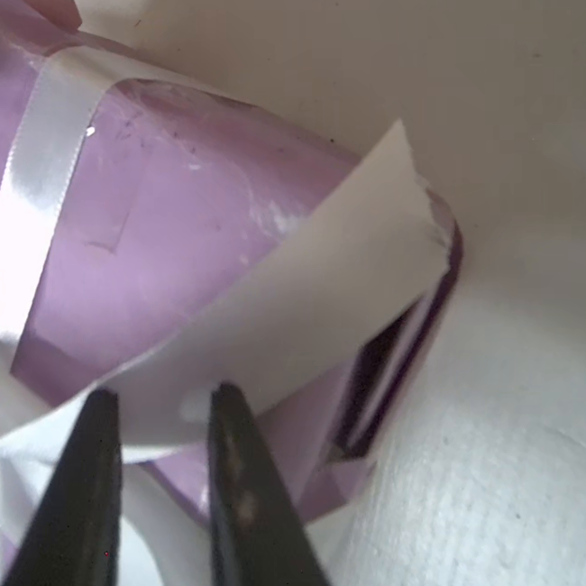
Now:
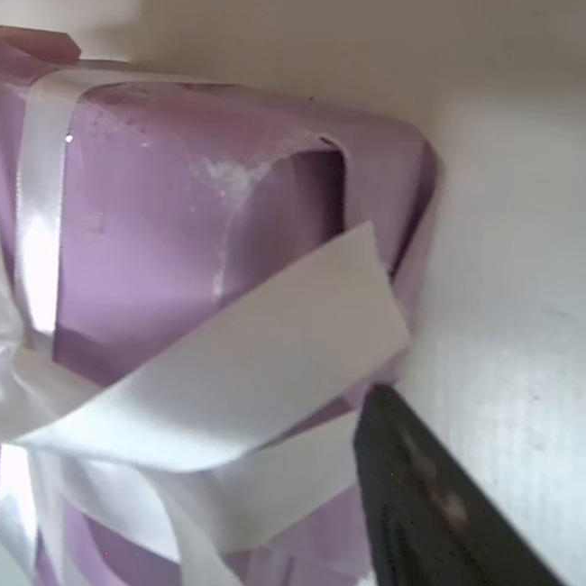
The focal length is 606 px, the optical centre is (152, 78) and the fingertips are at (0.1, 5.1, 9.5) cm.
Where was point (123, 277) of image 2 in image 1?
[125, 305]
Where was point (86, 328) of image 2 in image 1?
[65, 347]
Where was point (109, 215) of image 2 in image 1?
[126, 233]
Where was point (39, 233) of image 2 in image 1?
[22, 226]
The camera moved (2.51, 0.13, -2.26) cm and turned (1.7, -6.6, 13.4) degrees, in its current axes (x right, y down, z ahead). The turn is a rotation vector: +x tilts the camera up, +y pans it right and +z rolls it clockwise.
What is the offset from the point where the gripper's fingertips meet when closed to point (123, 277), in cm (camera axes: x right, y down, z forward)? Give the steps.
Same point in image 1: (125, 305)
Lens distortion: small
Corrected for the turn = (125, 305) rotated by (-1.7, 6.6, -13.4) degrees = (251, 319)
Shift in x = 251 - 123 = 128 px
Pixels from centre = 251 - 152 = 99 px
Depth = (focal length * move right - pixels from centre * move ahead) / shift = (606 * 2.51 - 99 * (-2.26)) / 128 = (1521.06 - (-223.74)) / 128 = 1744.8 / 128 = 13.6 cm
Right of the camera: about -0.7 cm
Down from the camera: about 4.2 cm
From the fingertips = (right, down, depth) - fingertips = (-0.7, 4.2, 13.6) - (0.1, 5.1, 9.5) = (-0.8, -0.9, 4.1) cm
Would the fingertips close on that exact spot? no
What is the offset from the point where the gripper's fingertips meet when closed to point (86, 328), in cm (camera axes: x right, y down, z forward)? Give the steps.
Same point in image 1: (65, 347)
Lens distortion: small
Corrected for the turn = (65, 347) rotated by (-1.7, 6.6, -13.4) degrees = (201, 372)
Shift in x = 201 - 86 = 115 px
Pixels from centre = 201 - 152 = 49 px
Depth = (focal length * move right - pixels from centre * move ahead) / shift = (606 * 2.51 - 49 * (-2.26)) / 115 = (1521.06 - (-110.74)) / 115 = 1631.8 / 115 = 14.2 cm
Right of the camera: about -1.6 cm
Down from the camera: about 5.5 cm
From the fingertips = (right, down, depth) - fingertips = (-1.6, 5.5, 14.2) - (0.1, 5.1, 9.5) = (-1.7, 0.4, 4.7) cm
Would the fingertips close on that exact spot? no
